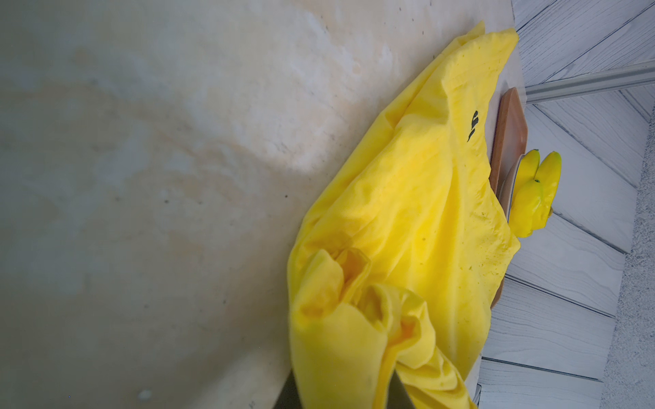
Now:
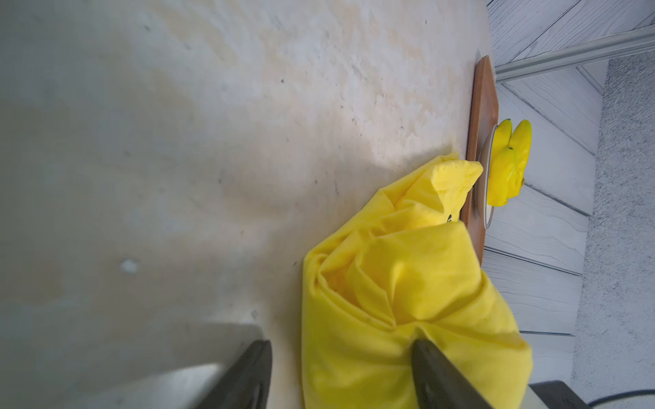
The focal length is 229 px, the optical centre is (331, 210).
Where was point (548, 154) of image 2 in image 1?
[582, 182]
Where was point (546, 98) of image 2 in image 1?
[582, 123]
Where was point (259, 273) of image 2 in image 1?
[257, 369]
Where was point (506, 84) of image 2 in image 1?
[537, 105]
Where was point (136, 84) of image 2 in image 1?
[154, 247]
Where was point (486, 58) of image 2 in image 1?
[513, 90]
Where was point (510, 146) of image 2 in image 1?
[536, 179]
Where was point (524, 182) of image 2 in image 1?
[552, 212]
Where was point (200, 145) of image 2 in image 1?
[207, 277]
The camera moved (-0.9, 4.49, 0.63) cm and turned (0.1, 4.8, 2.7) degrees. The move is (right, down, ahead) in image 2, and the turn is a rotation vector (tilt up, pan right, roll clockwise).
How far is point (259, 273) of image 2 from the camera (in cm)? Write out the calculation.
Same point in image 1: (257, 369)
Lens distortion: small, but non-square pixels can throw off triangulation
Depth ≈ 9.4 cm
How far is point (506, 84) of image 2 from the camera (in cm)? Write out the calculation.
Same point in image 1: (537, 105)
Lens distortion: small, but non-square pixels can throw off triangulation
Depth ≈ 59.3 cm
